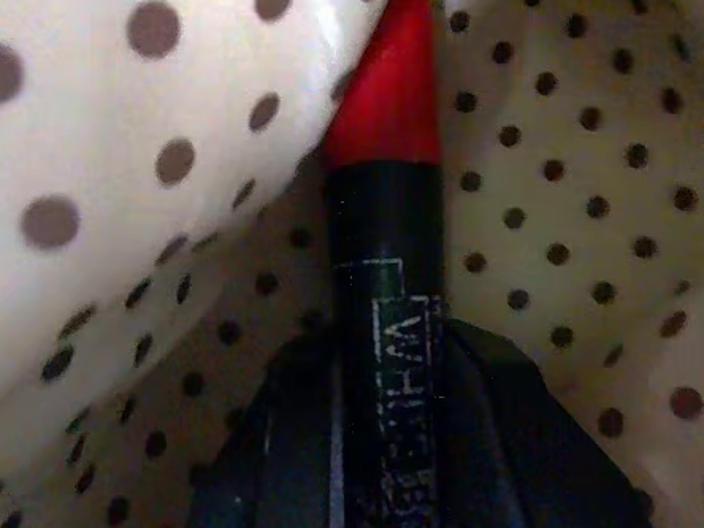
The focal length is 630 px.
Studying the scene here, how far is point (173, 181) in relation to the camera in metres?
0.064

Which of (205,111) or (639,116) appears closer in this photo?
(205,111)

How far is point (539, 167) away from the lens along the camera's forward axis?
102mm

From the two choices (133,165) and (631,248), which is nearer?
(133,165)

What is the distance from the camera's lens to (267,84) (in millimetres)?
69

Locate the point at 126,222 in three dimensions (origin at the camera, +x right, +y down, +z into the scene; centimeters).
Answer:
(-2.2, -0.4, 6.2)

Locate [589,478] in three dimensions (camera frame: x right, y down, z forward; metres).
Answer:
(0.025, 0.023, 0.065)

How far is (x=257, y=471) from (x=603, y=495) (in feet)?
0.120

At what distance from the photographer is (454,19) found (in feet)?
0.334

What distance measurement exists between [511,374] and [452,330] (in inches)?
0.56

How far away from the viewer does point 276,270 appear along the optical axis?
0.344ft

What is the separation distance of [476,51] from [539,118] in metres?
0.015

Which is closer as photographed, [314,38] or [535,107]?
[314,38]

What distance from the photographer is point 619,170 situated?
0.098 meters

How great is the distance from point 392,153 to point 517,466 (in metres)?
0.043

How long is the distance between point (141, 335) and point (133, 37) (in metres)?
0.042

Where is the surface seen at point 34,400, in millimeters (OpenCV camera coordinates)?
(-34, 15, 67)

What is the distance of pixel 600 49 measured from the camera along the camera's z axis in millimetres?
97

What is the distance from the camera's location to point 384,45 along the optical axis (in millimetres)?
81

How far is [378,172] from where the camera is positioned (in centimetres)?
8.6
